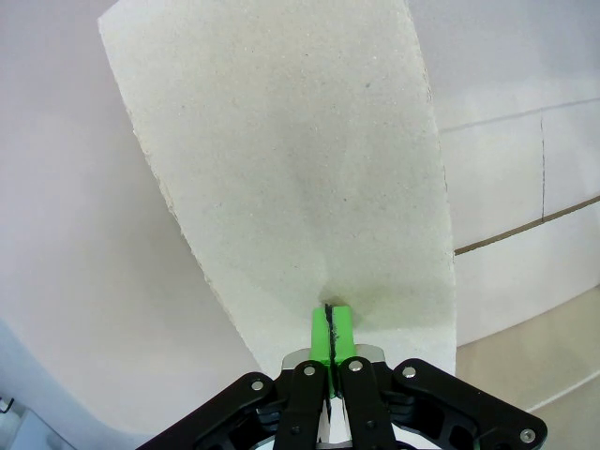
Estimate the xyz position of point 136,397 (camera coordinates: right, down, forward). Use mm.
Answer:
(-208, 216, 364)

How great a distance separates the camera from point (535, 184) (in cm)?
22.1

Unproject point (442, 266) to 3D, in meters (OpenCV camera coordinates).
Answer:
(0.061, 0.016, 0.134)

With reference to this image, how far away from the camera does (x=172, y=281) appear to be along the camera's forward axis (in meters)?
0.27

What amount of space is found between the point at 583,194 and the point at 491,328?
0.16m

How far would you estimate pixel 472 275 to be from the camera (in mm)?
259

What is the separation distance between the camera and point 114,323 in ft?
0.98

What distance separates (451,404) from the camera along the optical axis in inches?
3.15

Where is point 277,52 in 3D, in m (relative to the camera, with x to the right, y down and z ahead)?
(-0.007, -0.059, 0.102)

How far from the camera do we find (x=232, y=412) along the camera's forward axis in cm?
8.4

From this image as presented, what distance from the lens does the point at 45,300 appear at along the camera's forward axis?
11.47 inches

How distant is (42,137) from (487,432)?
31.7cm

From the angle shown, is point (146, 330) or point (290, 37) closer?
point (290, 37)

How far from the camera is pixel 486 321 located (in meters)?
0.28

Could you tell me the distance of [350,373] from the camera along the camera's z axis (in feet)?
0.32

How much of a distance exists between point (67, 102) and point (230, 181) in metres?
0.18

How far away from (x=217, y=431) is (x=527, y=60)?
0.27 metres

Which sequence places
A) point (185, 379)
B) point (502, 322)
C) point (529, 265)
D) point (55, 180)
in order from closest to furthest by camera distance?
point (55, 180) → point (529, 265) → point (502, 322) → point (185, 379)

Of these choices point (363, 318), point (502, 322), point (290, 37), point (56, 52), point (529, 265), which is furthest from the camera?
point (502, 322)

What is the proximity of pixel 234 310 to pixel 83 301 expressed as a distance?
0.741 feet

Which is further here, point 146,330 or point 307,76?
point 146,330

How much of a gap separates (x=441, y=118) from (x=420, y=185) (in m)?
0.11

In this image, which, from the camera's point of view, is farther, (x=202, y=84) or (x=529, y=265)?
(x=529, y=265)
